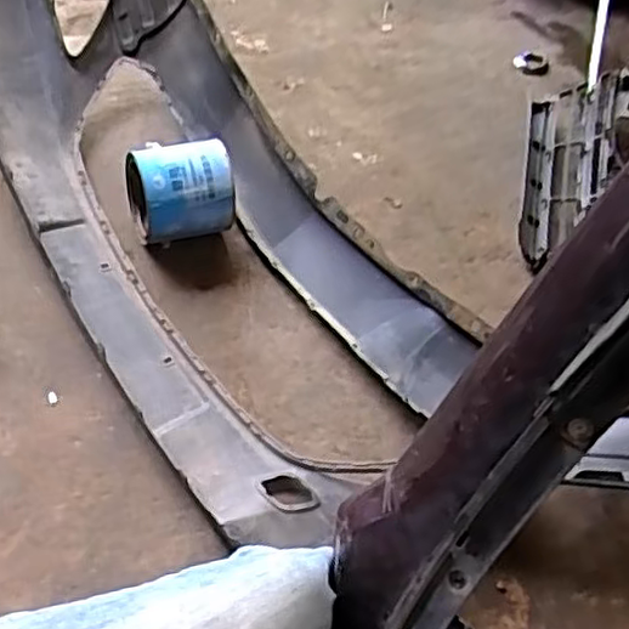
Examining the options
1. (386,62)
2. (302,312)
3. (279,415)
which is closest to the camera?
(279,415)

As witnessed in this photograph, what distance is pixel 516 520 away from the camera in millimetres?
614

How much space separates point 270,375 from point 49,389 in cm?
35.8

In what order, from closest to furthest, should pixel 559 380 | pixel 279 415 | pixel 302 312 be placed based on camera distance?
pixel 559 380 < pixel 279 415 < pixel 302 312

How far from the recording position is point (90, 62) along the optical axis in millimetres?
1505

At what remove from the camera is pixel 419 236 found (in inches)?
59.77

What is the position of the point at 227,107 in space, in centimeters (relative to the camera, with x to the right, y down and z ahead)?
(-16.9, -37.4, 150.2)

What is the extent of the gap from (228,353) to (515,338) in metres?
0.730

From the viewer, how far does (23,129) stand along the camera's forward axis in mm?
1413

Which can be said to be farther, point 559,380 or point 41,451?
point 41,451

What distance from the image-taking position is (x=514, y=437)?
0.605 metres

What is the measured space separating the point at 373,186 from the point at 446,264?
21.2cm

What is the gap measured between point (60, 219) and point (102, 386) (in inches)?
13.12

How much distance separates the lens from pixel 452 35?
1.894 meters

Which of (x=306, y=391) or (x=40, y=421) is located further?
(x=306, y=391)

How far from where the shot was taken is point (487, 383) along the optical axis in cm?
62.4

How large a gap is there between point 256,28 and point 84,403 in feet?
3.323

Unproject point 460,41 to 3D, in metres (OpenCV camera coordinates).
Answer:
(0.302, -0.577, 1.878)

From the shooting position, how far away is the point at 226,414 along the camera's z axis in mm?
1206

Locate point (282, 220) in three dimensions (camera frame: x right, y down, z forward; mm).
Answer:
(-64, -160, 1431)

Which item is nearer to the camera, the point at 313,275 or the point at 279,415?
the point at 279,415

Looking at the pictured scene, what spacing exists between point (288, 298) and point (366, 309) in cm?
13.8

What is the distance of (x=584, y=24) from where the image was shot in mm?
1924
